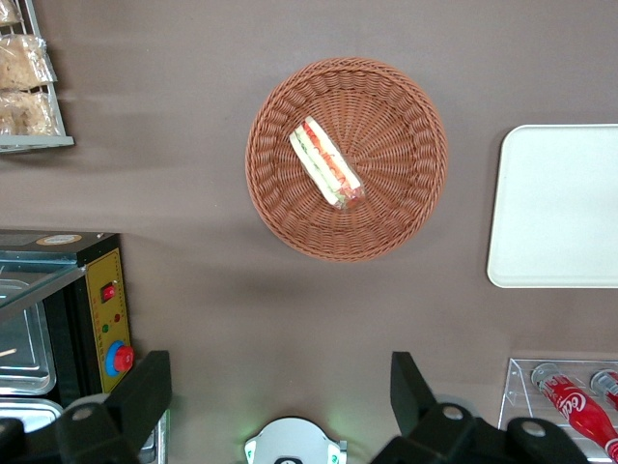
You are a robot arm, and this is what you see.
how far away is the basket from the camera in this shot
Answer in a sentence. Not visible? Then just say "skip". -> The basket sits about 58.7 cm away.
